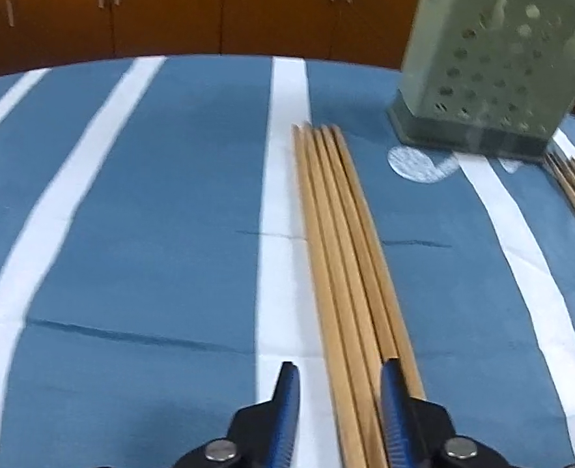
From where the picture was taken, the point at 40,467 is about 10.8 cm away.
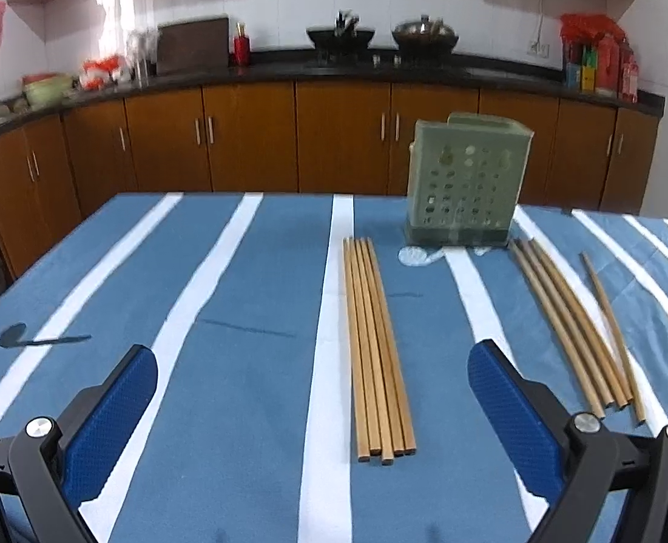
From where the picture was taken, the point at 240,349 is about 28.2 cm away.
